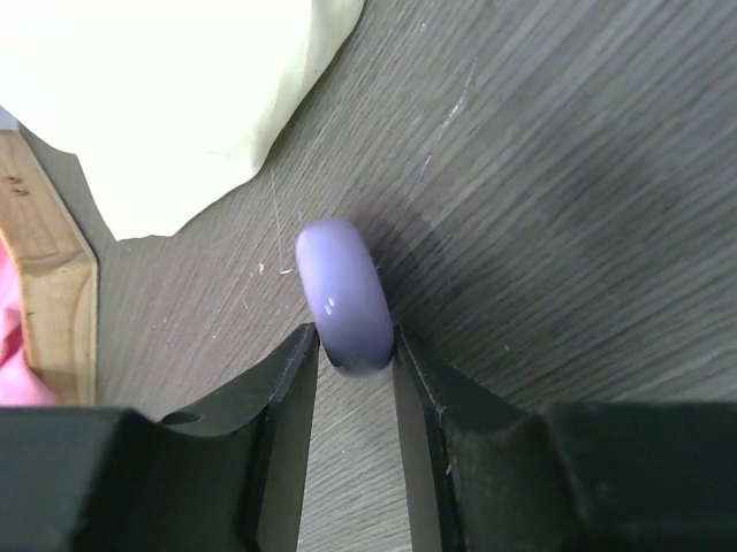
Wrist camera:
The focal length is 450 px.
What's the range from the camera to the surface at (157, 443)?
=> The z-distance from the camera to the surface at (157, 443) is 1.6 inches.
If you stretched a string from the surface at (119, 163) straight to the surface at (157, 443), how long would it be?
=> The surface at (119, 163) and the surface at (157, 443) are 9.5 inches apart.
What's the distance from my viewpoint to the surface at (45, 392)?
=> The z-distance from the camera to the surface at (45, 392) is 15.4 inches.
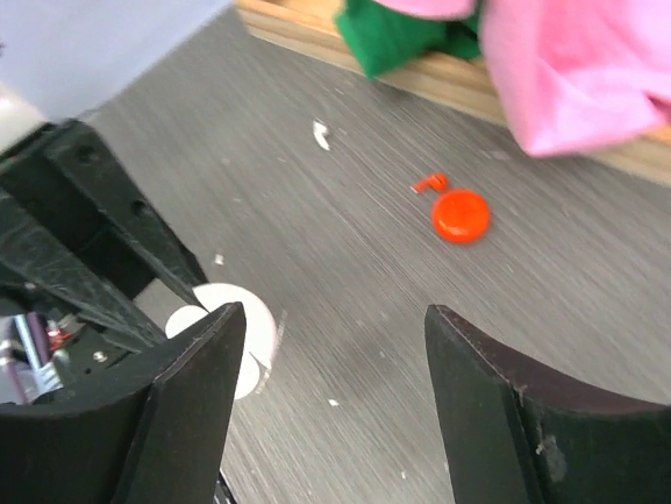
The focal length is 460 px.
What's the range from the camera to the surface at (487, 283)?
=> The z-distance from the camera to the surface at (487, 283) is 15.2 inches.
If you stretched a string from the surface at (94, 197) straight to the surface at (180, 219), how long would it be?
=> The surface at (94, 197) and the surface at (180, 219) are 12.3 inches apart.
What's the distance from my viewpoint to the surface at (180, 219)?
=> The z-distance from the camera to the surface at (180, 219) is 20.0 inches.
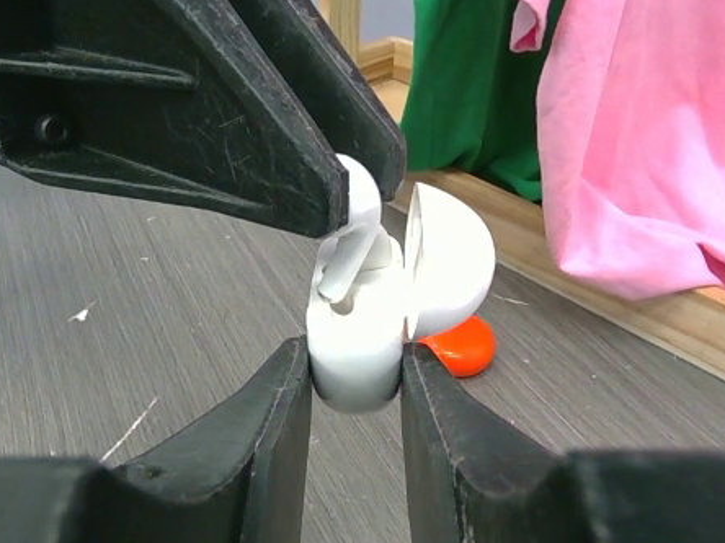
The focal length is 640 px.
What's the range from the camera to the surface at (227, 98)?
=> The z-distance from the camera to the surface at (227, 98) is 4.5 inches.
If you stretched a string from the surface at (216, 80) straight to the surface at (211, 485), how long would it be?
=> The surface at (216, 80) and the surface at (211, 485) are 3.0 inches apart.
What's the distance from my viewpoint to the surface at (211, 485)?
=> The z-distance from the camera to the surface at (211, 485) is 2.6 inches.
